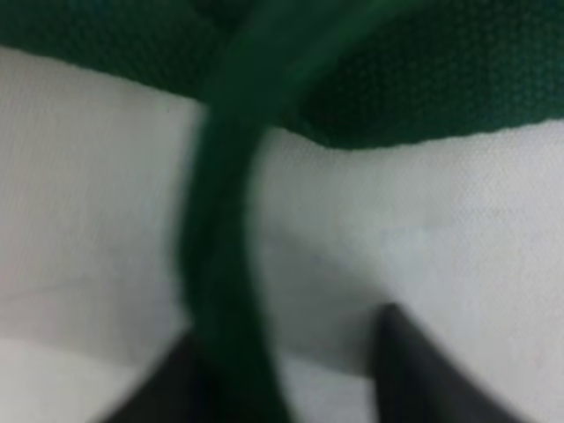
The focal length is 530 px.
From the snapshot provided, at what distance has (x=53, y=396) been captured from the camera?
135 mm

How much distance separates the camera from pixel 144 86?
0.348 feet

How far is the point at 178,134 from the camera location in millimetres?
109

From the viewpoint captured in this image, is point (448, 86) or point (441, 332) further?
point (441, 332)

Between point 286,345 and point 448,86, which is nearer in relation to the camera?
point 448,86

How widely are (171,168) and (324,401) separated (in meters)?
0.068

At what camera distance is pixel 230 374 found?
118 millimetres

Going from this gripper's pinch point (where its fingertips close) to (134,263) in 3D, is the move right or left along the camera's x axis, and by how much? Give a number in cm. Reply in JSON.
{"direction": "left", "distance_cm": 3.8}

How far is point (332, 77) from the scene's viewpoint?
0.102 metres

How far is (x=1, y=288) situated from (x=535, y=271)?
12.1 centimetres

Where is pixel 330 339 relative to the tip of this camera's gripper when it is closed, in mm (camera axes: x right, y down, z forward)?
(7, -1, 3)

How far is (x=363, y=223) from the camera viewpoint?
0.382ft

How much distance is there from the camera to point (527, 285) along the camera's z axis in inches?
4.79

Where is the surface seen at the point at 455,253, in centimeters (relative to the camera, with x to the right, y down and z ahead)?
(3.7, 0.9, 11.9)

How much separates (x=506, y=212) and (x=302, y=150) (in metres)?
0.046

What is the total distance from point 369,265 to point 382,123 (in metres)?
0.034

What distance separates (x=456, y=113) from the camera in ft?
0.331

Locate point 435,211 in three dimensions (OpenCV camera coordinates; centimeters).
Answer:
(3.2, -0.1, 11.6)

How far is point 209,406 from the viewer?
0.317 feet

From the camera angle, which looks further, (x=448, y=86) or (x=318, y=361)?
(x=318, y=361)

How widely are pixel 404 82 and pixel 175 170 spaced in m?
0.049

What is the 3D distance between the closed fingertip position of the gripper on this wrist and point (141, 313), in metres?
0.038

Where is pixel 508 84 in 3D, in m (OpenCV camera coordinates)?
(0.041, -0.024, 0.099)
